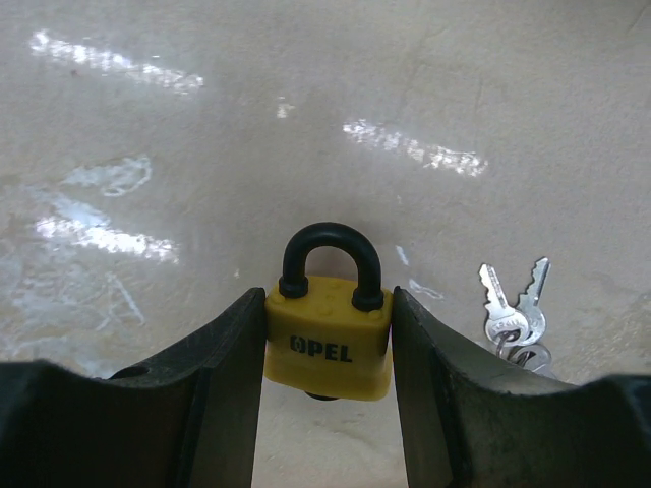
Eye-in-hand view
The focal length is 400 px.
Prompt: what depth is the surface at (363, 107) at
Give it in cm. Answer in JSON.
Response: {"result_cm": 15.0}

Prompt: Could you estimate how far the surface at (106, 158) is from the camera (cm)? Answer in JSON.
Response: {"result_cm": 14.9}

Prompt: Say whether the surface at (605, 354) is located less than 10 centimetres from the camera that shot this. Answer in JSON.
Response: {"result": false}

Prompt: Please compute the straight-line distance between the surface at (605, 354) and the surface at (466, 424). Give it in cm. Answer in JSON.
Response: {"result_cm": 16.5}

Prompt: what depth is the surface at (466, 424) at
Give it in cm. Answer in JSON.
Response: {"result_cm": 6.4}

